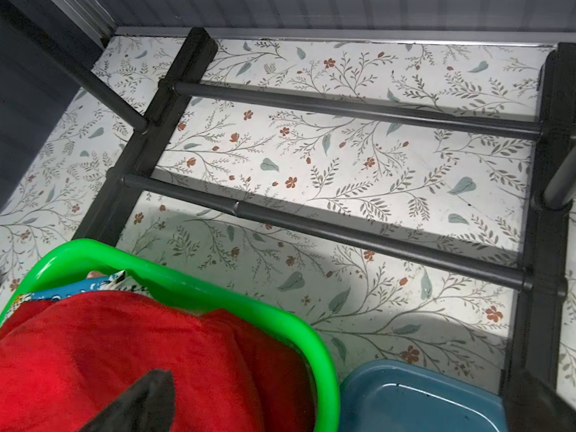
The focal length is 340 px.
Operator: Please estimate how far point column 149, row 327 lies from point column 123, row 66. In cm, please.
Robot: About 59.5 centimetres
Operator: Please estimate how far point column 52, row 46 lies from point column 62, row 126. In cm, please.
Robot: About 29.9 centimetres
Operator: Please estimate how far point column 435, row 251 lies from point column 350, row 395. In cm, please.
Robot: About 14.7 centimetres
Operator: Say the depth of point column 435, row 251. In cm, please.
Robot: About 32.4 centimetres
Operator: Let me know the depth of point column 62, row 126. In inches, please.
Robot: About 27.2 inches
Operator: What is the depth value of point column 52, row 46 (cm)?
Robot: About 42.8 centimetres
